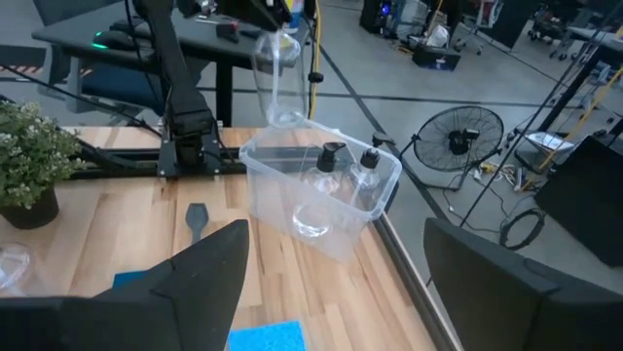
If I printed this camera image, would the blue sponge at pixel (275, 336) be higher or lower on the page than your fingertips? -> lower
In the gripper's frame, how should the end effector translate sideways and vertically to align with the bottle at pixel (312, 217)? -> left 0.2 in, then down 7.8 in
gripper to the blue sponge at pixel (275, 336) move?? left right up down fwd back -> left 2.3 in, then down 12.1 in, then forward 9.4 in
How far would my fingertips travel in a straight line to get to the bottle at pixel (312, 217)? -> 17.0 in
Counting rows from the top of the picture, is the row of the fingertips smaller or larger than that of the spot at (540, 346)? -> smaller
